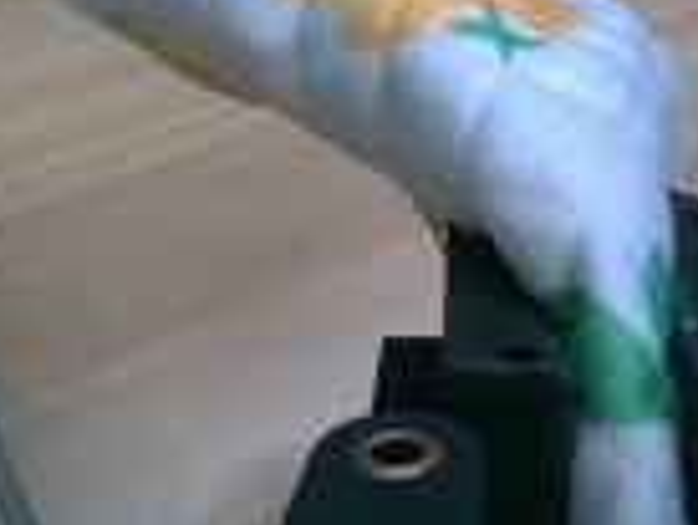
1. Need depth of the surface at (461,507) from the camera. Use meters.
Around 0.066 m.
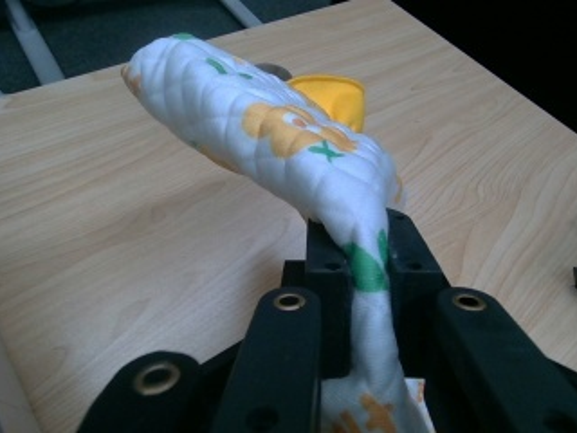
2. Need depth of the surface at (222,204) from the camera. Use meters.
Around 0.309 m.
